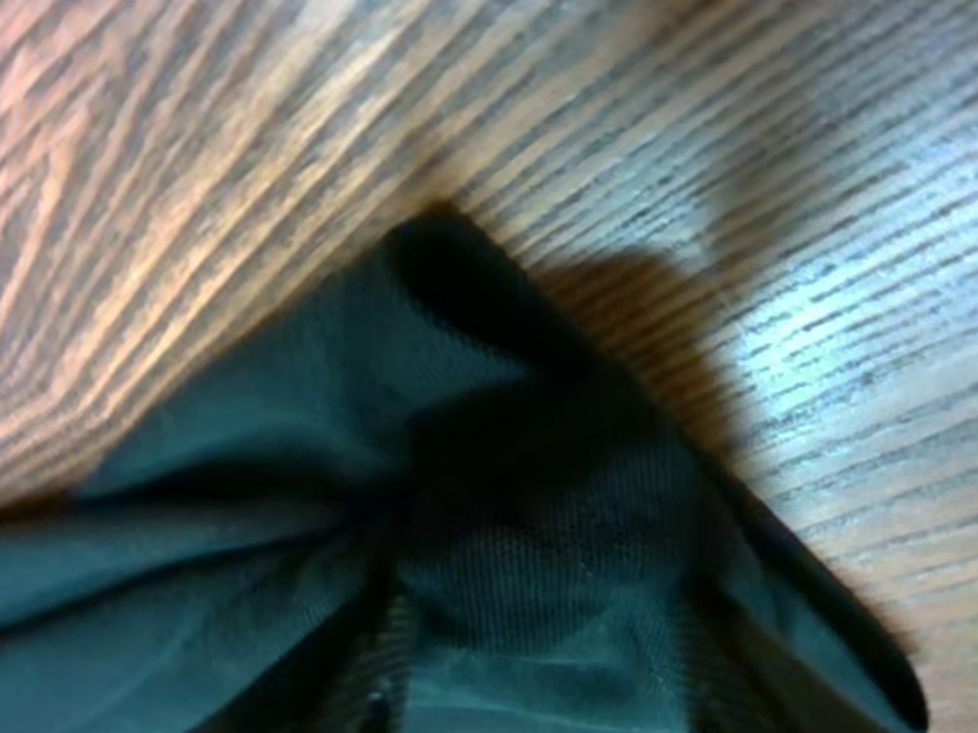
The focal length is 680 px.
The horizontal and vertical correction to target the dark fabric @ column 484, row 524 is one centimetre to the left and one centimetre up.
